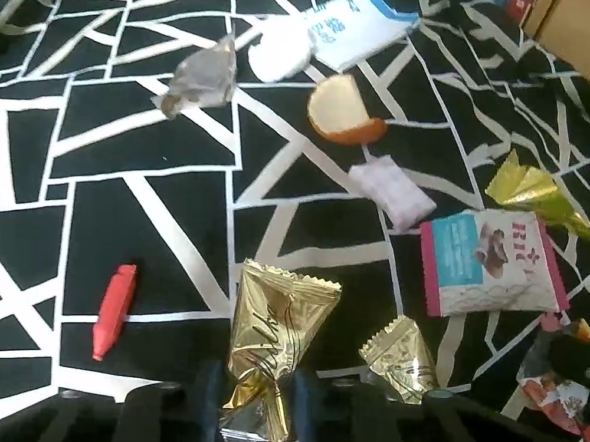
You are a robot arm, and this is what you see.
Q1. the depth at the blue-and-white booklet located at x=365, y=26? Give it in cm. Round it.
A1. About 31 cm

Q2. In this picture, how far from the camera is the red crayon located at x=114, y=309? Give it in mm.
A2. About 190 mm

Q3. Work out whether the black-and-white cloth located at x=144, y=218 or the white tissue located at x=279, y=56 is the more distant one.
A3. The white tissue

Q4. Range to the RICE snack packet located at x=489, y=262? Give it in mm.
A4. About 200 mm

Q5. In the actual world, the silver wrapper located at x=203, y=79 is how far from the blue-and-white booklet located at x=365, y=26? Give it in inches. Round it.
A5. About 6 in

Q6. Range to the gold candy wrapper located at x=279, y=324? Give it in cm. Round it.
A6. About 15 cm

